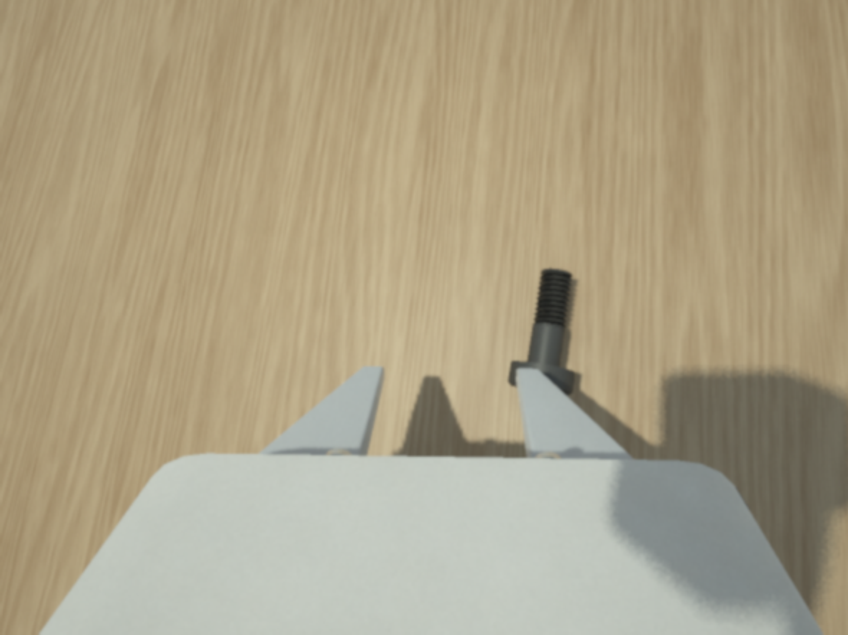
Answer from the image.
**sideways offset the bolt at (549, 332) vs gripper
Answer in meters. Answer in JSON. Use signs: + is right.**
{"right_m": 0.028}

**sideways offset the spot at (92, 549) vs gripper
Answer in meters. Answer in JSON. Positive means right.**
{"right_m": -0.120}

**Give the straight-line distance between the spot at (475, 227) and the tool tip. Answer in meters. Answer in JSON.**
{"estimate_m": 0.063}

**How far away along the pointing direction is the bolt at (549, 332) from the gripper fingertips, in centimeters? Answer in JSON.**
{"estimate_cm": 2.1}

